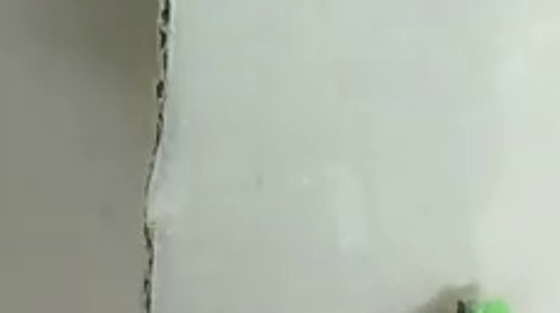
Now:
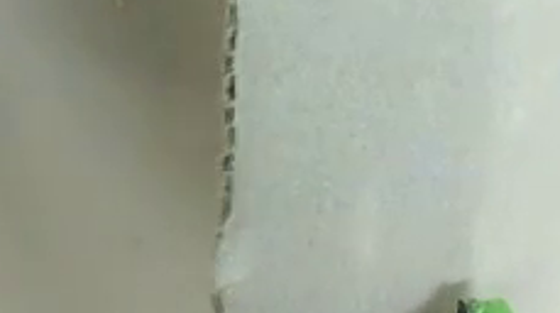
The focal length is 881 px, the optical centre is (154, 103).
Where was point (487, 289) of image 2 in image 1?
[516, 254]
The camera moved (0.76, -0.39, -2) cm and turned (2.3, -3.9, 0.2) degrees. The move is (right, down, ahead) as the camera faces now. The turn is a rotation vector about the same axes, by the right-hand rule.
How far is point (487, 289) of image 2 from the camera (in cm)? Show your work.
In image 1: (516, 254)
Lens distortion: too large to triangulate
Depth ≈ 14.5 cm
